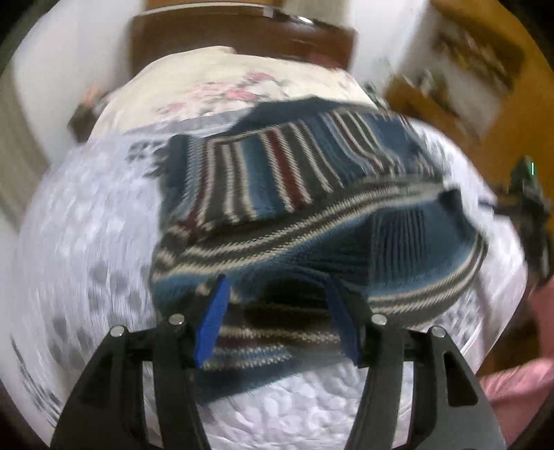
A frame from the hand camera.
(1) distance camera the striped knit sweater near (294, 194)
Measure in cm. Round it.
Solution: 22
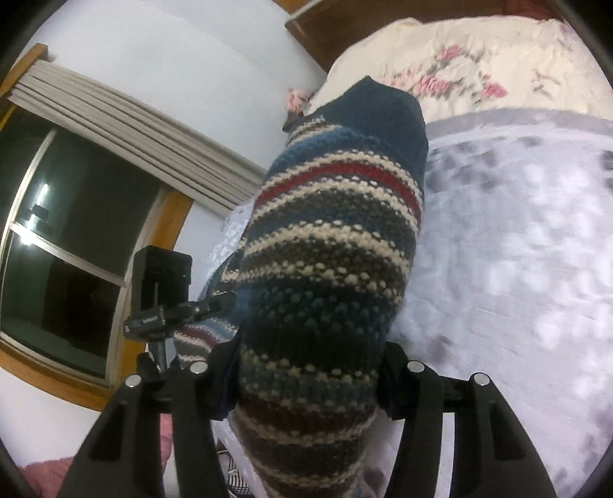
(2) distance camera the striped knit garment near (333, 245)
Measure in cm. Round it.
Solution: 8
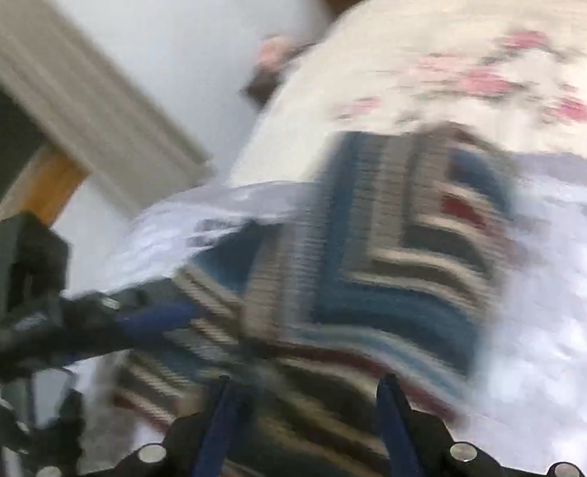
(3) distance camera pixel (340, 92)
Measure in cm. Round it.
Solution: 95
